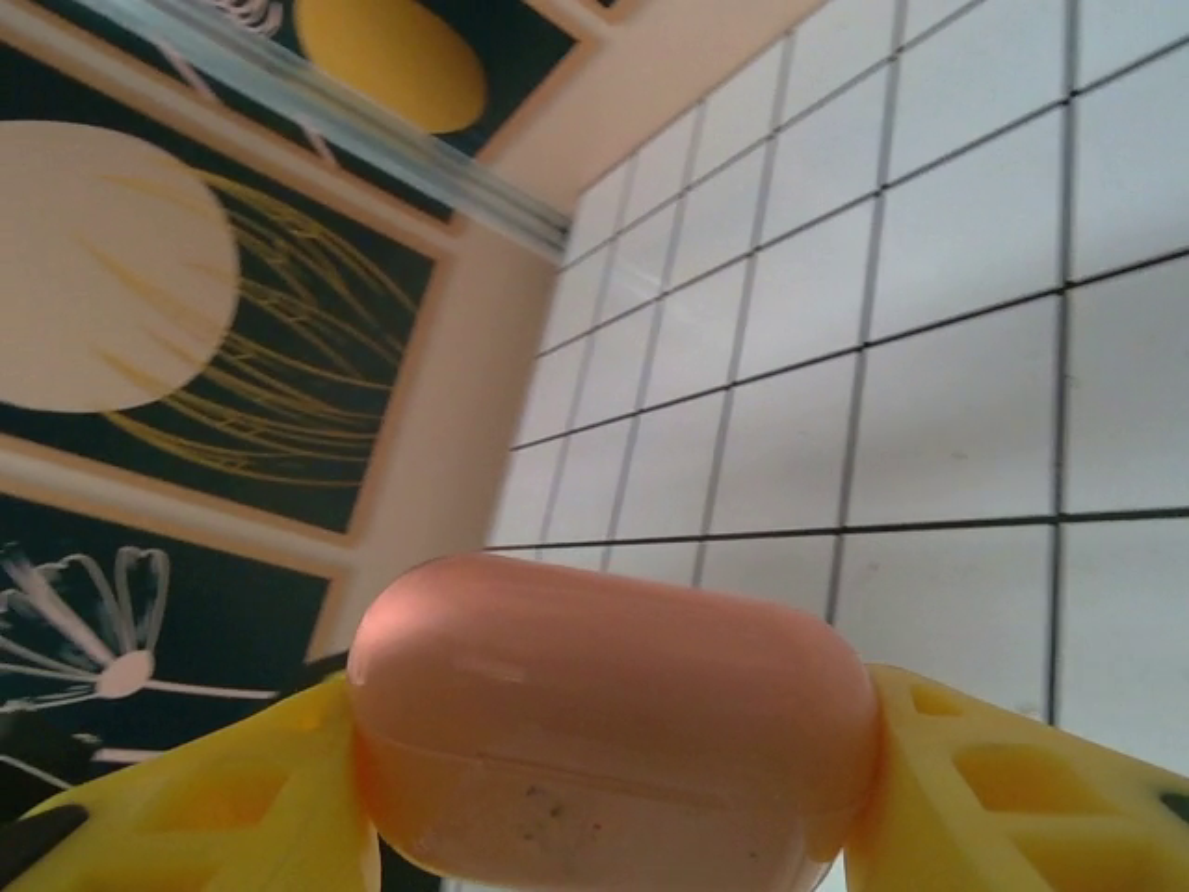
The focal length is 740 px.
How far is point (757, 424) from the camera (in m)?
0.435
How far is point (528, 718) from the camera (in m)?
0.073
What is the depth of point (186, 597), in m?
0.623
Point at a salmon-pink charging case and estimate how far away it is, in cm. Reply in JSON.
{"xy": [591, 733], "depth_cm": 7.3}
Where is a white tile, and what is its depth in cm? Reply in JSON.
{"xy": [955, 426], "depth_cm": 32.3}
